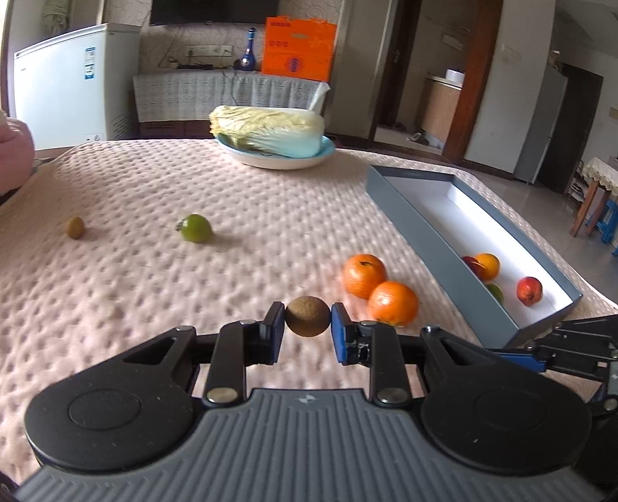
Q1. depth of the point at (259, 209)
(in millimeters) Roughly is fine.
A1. 335 mm

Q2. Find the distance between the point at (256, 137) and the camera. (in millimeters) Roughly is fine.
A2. 436 mm

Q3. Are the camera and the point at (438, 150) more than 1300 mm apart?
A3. yes

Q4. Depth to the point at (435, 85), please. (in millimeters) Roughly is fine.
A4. 2800 mm

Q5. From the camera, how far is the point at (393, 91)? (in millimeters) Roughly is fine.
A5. 3055 mm

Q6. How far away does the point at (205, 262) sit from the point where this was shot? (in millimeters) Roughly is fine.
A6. 249 mm

